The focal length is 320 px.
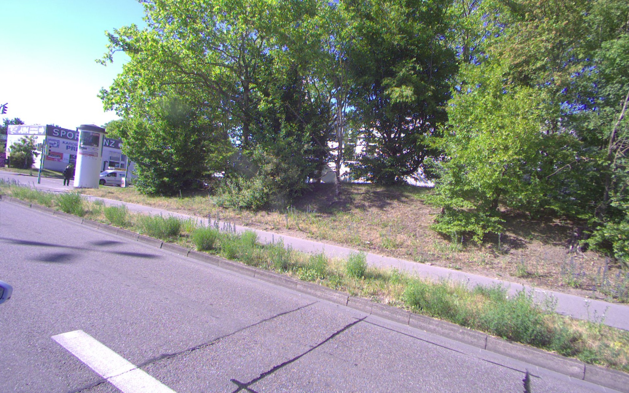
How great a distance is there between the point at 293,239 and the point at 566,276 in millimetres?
7168

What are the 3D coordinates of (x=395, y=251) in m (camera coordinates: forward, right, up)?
(9.55, 2.35, -1.30)

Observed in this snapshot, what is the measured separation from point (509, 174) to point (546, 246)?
2214 millimetres

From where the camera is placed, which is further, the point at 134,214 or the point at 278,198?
the point at 278,198

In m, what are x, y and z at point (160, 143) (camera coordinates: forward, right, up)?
(16.18, -7.76, 2.98)

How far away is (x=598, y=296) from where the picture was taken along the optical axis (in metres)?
6.91

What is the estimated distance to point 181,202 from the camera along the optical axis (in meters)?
15.8

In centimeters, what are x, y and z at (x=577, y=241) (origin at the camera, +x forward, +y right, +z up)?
(875, 706, -95)

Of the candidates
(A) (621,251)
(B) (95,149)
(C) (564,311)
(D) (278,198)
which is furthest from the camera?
(B) (95,149)

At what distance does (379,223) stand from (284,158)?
220 inches

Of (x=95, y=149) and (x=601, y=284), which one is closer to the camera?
(x=601, y=284)

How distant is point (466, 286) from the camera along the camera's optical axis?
6.01 metres

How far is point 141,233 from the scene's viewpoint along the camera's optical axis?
8.54 metres

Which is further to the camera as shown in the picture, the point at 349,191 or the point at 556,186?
the point at 349,191

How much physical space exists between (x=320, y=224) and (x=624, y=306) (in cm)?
823

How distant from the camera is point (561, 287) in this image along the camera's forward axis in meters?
7.29

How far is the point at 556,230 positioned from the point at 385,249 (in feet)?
17.3

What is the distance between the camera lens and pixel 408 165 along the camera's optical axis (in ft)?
50.3

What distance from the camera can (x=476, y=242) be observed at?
32.0ft

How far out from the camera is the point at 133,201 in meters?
16.2

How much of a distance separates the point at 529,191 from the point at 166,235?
10.0 metres

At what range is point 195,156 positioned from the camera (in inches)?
662

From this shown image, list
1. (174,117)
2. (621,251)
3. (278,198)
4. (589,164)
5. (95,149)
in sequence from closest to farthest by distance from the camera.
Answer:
(621,251)
(589,164)
(278,198)
(174,117)
(95,149)
